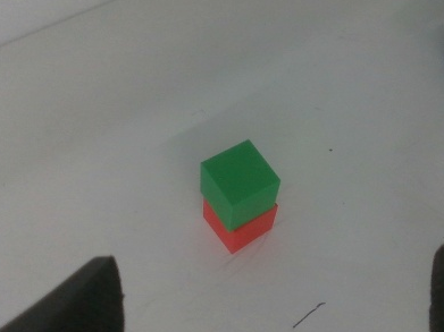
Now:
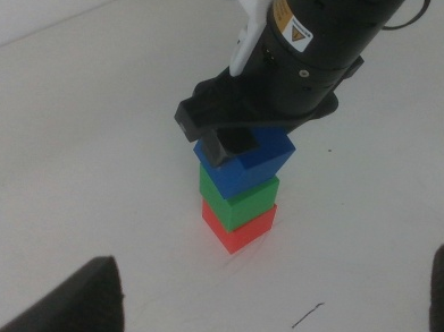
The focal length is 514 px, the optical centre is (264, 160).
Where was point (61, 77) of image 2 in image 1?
[62, 77]
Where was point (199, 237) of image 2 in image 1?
[199, 237]
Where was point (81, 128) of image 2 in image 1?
[81, 128]
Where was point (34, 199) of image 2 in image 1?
[35, 199]
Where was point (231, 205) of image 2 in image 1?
[231, 205]
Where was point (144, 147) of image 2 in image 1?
[145, 147]
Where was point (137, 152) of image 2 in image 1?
[138, 152]
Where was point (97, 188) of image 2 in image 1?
[97, 188]
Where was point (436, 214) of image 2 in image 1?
[437, 214]
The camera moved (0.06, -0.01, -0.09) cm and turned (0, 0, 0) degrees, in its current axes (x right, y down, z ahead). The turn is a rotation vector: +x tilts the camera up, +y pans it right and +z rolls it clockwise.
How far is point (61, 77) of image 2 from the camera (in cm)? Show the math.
In image 1: (62, 77)
Lens distortion: small
Without the rotation = (62, 77) rotated by (0, 0, 0) degrees = (62, 77)
Parallax in x = 62 − 61 = 1 px, too small to triangulate
Depth by eye ≈ 62.5 cm
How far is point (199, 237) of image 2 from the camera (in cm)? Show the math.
In image 1: (199, 237)
Lens distortion: small
Without the rotation = (199, 237) rotated by (0, 0, 0) degrees = (199, 237)
Parallax in x = 199 − 199 = 0 px, too small to triangulate
Depth by eye ≈ 51.3 cm
